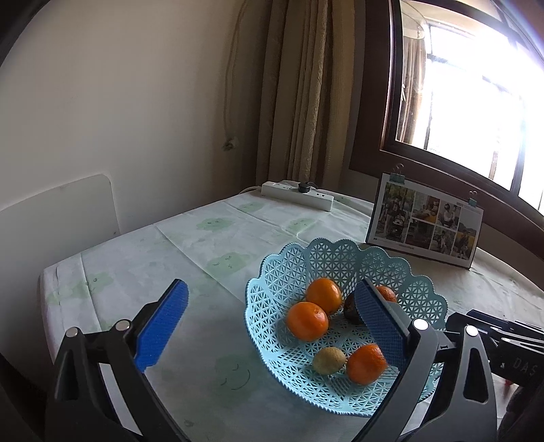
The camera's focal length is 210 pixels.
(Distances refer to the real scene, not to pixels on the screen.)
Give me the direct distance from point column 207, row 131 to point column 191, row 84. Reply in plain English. They're about 189 mm apart.
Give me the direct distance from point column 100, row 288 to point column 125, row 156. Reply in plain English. They're about 459 mm apart.
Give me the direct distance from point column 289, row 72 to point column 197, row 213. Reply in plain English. They're about 676 mm apart.
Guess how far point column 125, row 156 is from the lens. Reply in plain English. Around 488 mm.
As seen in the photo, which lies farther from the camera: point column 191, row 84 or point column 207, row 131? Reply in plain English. Point column 207, row 131 is further away.
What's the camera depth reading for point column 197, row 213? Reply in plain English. 409 mm, roughly.
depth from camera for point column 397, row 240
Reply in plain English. Approximately 357 mm.
